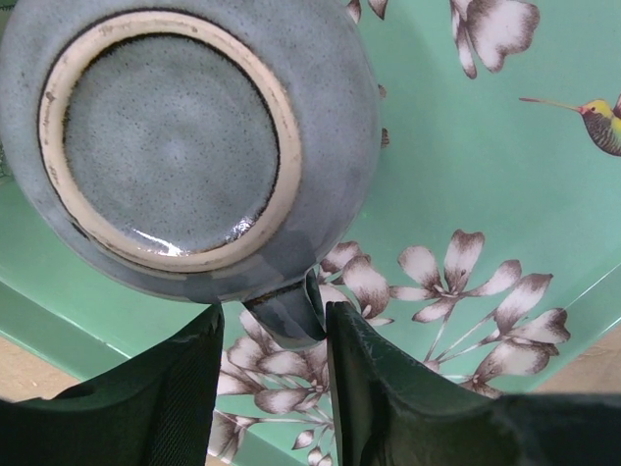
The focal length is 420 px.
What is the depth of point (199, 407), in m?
0.101
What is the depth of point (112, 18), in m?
0.076
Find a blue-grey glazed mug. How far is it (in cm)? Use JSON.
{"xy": [189, 107], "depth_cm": 8.1}
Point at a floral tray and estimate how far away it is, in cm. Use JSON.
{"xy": [536, 220], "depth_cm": 18.9}
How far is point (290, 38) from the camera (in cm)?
8.1
